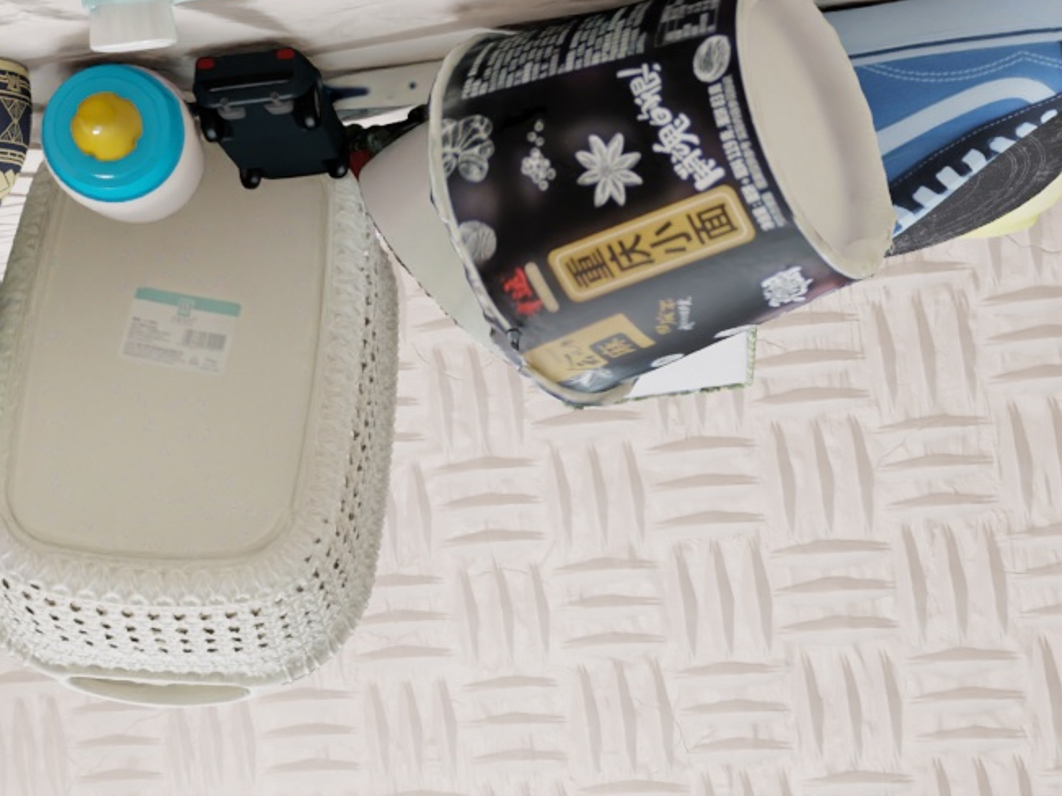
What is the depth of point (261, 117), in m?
0.53
